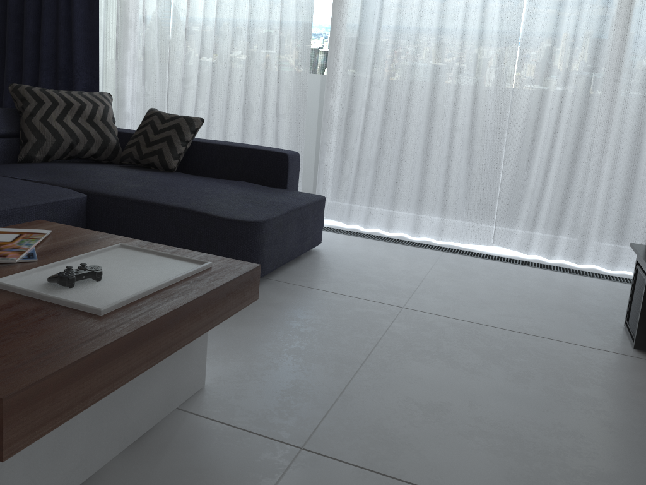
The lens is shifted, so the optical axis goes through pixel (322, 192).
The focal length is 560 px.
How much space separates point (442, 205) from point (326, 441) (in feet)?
7.42

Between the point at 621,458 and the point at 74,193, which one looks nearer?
the point at 621,458

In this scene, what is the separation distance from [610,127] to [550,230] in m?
0.65

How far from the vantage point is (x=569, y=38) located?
309 cm

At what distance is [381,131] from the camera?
11.4 feet

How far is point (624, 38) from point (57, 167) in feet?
10.1

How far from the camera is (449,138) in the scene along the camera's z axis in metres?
3.35

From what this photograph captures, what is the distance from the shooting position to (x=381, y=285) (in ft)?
8.29

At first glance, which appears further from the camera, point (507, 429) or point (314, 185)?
point (314, 185)

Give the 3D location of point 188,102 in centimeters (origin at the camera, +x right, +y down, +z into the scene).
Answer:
(-97, -65, 405)

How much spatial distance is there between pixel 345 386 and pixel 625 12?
255 cm

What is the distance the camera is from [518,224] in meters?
3.27

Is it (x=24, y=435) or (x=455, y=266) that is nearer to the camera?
(x=24, y=435)

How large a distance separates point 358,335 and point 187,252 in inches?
28.2

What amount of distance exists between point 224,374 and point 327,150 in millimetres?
2221

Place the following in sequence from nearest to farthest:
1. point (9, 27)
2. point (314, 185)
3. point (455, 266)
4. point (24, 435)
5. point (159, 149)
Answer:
point (24, 435)
point (455, 266)
point (159, 149)
point (314, 185)
point (9, 27)

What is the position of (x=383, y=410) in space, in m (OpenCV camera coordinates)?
(0.16, 0.58, 1.49)

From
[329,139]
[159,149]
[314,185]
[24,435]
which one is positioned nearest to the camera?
[24,435]

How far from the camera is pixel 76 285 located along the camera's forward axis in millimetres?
1240

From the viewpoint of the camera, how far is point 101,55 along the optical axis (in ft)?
14.1

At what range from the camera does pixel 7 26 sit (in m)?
4.42

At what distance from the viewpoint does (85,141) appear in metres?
3.25

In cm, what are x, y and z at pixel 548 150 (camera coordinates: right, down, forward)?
(128, -24, 317)
